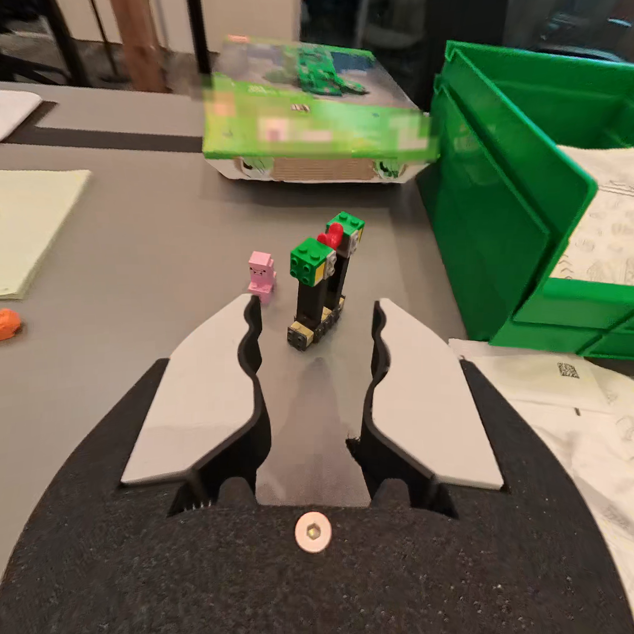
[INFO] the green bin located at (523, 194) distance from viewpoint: 177 millimeters.
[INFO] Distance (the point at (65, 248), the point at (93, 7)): 2947 millimeters.
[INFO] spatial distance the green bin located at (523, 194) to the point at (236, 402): 195 millimeters.
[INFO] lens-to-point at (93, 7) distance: 2034 millimeters.
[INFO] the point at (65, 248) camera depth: 253 millimeters.
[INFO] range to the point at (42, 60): 2382 millimeters.
